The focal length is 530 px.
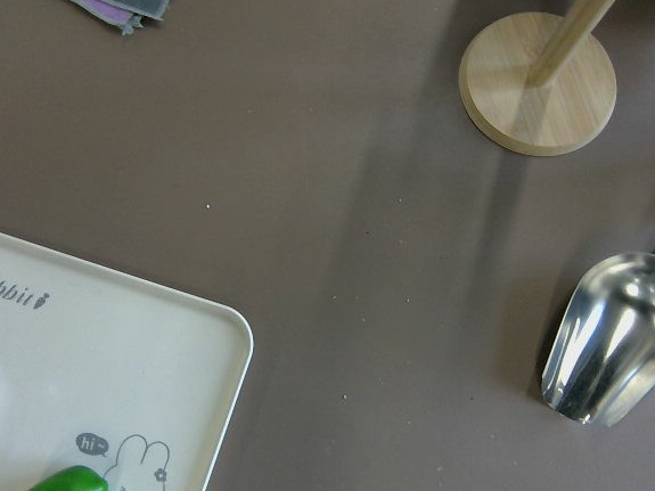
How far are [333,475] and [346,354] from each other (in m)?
0.098

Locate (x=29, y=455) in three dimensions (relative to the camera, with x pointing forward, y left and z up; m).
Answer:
(0.433, 0.246, -0.173)

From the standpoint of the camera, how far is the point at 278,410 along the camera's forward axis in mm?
442

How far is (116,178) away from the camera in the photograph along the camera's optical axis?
49.5cm

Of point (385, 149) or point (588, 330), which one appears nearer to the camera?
point (588, 330)

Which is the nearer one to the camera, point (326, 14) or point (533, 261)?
point (533, 261)

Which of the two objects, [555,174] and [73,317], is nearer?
[73,317]

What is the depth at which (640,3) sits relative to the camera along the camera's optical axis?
1.766 feet

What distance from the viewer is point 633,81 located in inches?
20.33

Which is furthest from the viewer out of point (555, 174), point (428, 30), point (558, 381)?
point (428, 30)

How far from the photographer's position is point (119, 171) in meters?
0.497

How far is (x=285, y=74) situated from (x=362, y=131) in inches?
3.83

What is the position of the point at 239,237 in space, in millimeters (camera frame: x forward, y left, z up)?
(480, 80, 7)

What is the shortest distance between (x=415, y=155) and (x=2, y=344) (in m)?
0.405

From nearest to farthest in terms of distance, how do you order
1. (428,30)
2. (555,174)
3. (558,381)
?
(558,381) → (555,174) → (428,30)

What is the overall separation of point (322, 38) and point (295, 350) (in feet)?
1.016

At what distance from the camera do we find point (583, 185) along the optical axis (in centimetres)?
49.0

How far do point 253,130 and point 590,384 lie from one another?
37.1cm

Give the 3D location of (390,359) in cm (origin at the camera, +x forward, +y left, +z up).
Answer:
(45.2, -5.4, -9.8)

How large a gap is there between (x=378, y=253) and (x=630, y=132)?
0.890 feet

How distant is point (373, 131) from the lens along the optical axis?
505 mm

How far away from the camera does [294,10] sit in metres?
0.539

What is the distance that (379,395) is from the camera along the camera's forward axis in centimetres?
44.5
